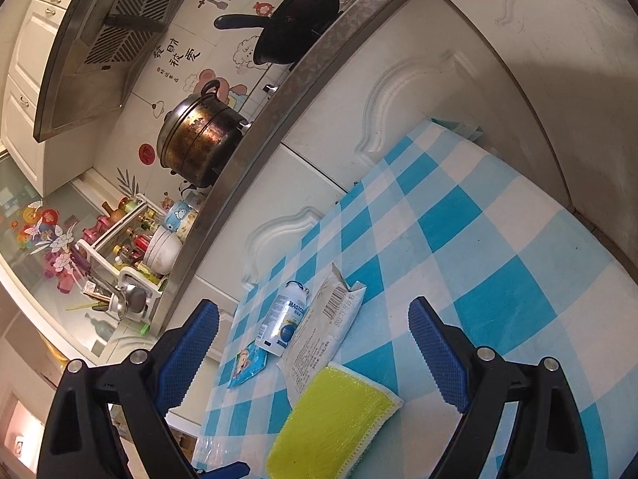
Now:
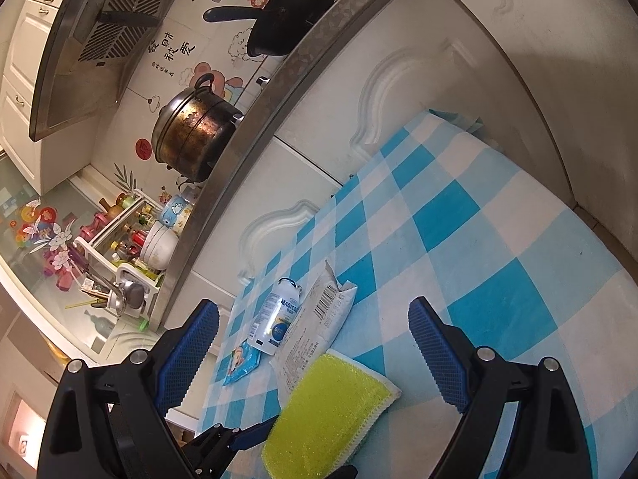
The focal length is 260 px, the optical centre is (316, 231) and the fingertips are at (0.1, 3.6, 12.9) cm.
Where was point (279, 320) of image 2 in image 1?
[287, 321]
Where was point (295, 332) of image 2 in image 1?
[303, 332]
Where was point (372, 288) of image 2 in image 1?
[379, 288]
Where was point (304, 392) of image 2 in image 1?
[308, 400]
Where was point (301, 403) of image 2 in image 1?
[306, 411]
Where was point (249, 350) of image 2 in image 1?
[256, 352]
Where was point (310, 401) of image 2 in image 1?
[315, 409]
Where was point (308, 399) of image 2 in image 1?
[313, 407]
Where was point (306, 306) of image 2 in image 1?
[314, 307]
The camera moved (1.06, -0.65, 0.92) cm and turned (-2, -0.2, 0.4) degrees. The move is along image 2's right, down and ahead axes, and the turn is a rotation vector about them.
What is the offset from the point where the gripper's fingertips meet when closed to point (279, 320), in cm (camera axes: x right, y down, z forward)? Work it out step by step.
Same point in image 1: (287, 321)
Lens distortion: small
With the camera's turn undone = (287, 321) rotated by (2, 0.2, -0.4) degrees = (289, 311)
Disparity in x = 289 - 279 = 10 px
Pixels from centre = 289 - 316 = -27 px
Depth = (focal length * move right - pixels from centre * move ahead) / disparity = (260 * 1.06 - (-27) * 0.92) / 10 = (275.6 - (-24.84)) / 10 = 300.44 / 10 = 30.0 cm
Right of the camera: about -4.5 cm
Down from the camera: about 10.8 cm
Offset = (right, down, depth) - fingertips = (-4.5, 10.8, 30.0) - (0.1, 3.6, 12.9) = (-4.6, 7.2, 17.1) cm
Between the fingers? no
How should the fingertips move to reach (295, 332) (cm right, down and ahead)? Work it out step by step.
Same point in image 1: (303, 332)
Lens distortion: too large to triangulate
Depth by eye: about 26.4 cm
Right of the camera: about -2.3 cm
Down from the camera: about 10.9 cm
Offset = (right, down, depth) - fingertips = (-2.3, 10.9, 26.4) - (0.1, 3.6, 12.9) = (-2.4, 7.3, 13.5) cm
Between the fingers? no
